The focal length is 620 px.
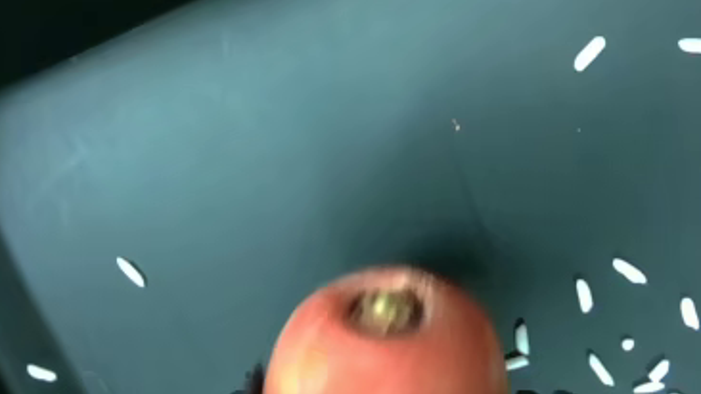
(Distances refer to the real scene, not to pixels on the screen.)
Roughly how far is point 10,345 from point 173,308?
38 millimetres

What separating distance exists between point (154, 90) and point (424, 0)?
2.09 inches

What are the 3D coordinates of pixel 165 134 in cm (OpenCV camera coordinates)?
(-3.5, -1.2, 12.2)

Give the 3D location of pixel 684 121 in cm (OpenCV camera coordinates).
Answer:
(5.9, -1.3, 10.5)

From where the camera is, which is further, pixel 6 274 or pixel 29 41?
pixel 6 274

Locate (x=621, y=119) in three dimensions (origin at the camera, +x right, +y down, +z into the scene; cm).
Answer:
(4.8, -1.4, 10.7)

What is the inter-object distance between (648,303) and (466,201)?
0.130 feet

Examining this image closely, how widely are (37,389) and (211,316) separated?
1.75 inches

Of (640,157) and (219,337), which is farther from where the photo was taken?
(219,337)

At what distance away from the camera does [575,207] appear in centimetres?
11.2

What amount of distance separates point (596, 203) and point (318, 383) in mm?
62

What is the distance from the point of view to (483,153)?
0.11 metres

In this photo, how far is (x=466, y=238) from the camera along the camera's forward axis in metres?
0.12

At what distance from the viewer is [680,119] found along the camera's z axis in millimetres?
105

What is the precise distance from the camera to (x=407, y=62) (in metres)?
0.11

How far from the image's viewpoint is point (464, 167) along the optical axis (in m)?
0.11

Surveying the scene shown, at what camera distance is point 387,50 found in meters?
0.11

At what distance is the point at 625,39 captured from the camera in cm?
10.4

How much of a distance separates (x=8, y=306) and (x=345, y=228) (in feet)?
0.25

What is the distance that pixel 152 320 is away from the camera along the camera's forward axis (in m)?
0.13
